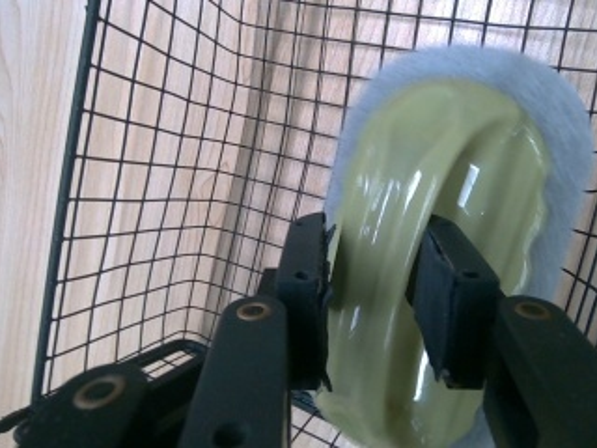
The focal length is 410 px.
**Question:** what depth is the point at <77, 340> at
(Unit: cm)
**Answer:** 25.1 cm

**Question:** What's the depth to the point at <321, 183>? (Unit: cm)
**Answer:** 17.3 cm

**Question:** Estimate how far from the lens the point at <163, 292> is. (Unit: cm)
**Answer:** 21.5 cm

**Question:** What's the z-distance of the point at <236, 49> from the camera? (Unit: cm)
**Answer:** 18.8 cm

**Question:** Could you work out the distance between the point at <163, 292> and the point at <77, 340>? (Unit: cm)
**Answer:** 7.9 cm

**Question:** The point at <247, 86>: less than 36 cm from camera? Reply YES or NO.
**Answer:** YES

